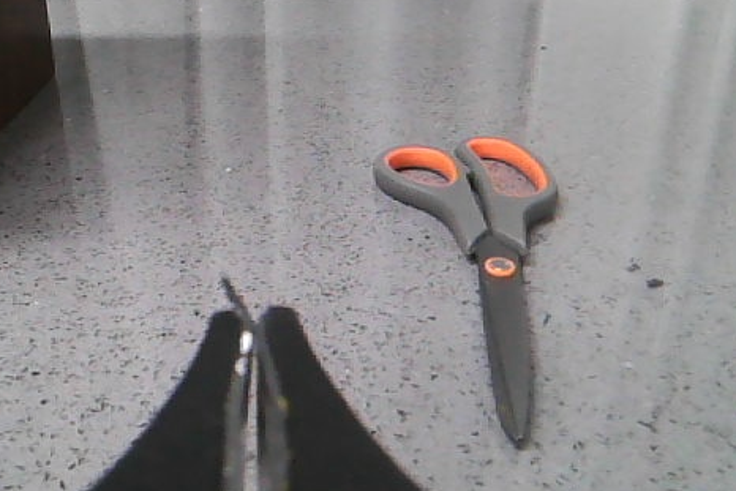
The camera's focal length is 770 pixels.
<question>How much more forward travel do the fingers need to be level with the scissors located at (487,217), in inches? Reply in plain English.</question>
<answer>Around 7.4 in forward.</answer>
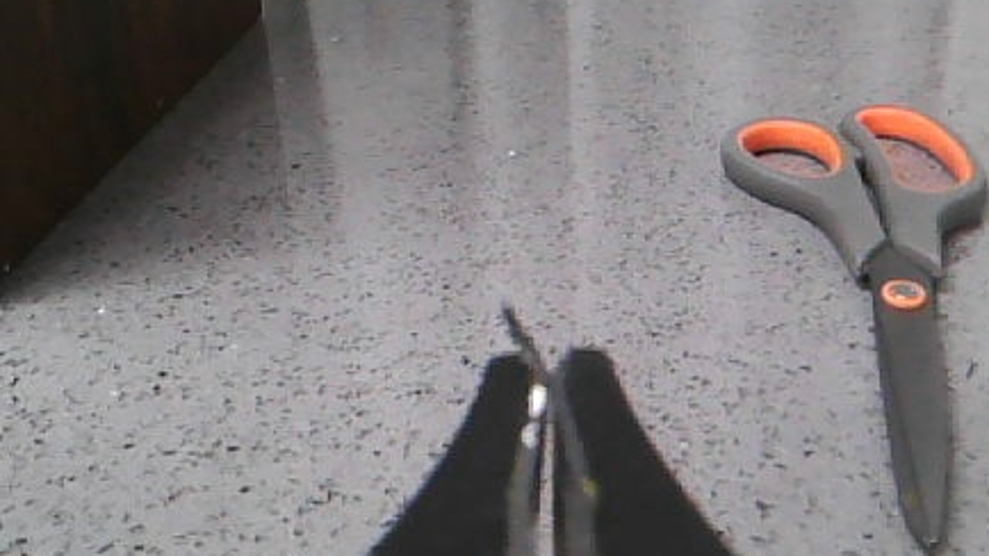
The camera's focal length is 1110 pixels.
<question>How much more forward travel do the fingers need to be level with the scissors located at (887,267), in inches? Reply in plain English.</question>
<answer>Around 6.4 in forward.</answer>
